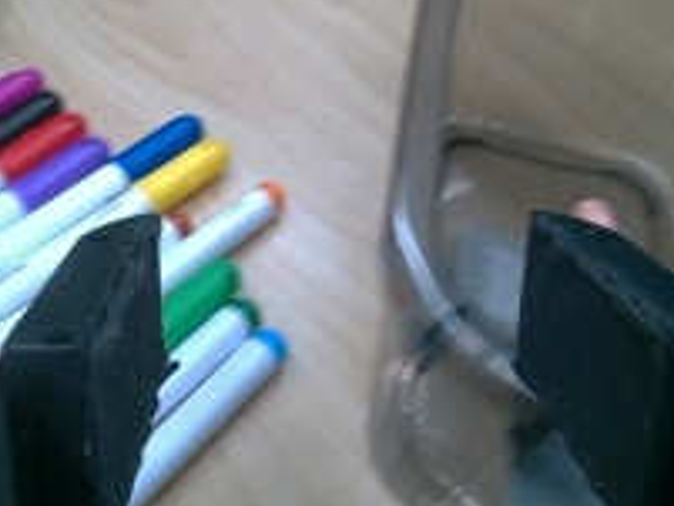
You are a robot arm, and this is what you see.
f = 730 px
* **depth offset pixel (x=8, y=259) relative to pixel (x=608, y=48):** -7.0 cm.
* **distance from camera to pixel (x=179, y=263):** 27.4 cm.
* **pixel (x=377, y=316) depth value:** 29.2 cm.
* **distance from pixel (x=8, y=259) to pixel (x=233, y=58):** 16.2 cm.
